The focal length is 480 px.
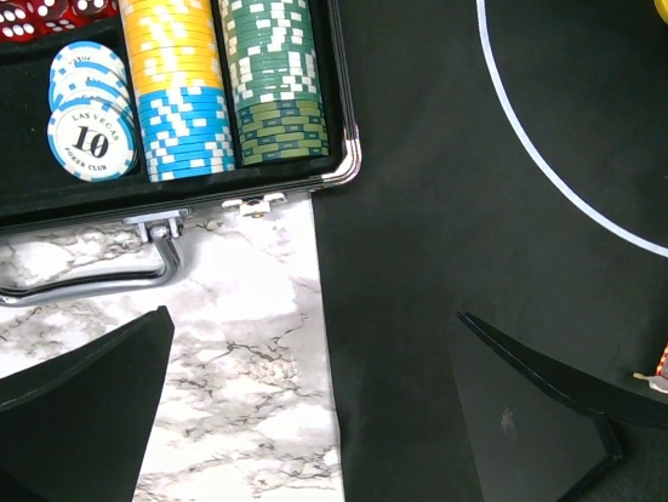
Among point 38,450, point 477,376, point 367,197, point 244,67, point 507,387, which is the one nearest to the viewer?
point 38,450

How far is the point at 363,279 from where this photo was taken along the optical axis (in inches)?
9.93

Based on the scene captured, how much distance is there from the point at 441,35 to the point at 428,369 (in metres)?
0.174

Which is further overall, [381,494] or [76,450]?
[381,494]

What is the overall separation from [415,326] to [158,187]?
0.146m

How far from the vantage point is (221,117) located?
21.2 centimetres

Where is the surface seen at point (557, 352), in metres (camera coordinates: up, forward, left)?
(-0.055, 0.255, -0.121)

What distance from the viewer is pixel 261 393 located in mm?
257

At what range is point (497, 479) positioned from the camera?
10.7cm

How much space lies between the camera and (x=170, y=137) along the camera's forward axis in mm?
202

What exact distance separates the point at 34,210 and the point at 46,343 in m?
0.085

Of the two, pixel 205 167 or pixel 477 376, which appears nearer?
pixel 477 376

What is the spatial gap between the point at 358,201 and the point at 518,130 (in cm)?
9.0

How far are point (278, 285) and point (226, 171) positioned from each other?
0.232ft

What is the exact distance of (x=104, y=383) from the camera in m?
0.104

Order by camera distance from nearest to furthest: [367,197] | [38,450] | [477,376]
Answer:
[38,450] < [477,376] < [367,197]

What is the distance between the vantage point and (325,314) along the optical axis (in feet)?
0.832

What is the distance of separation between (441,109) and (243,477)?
0.226 meters

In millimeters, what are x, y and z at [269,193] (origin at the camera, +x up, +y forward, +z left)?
(26, 216, 29)

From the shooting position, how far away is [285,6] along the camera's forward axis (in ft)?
0.656

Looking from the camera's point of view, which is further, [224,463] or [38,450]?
[224,463]

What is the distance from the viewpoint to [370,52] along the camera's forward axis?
9.61 inches

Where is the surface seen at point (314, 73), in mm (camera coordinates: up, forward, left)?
(77, 208, 9)
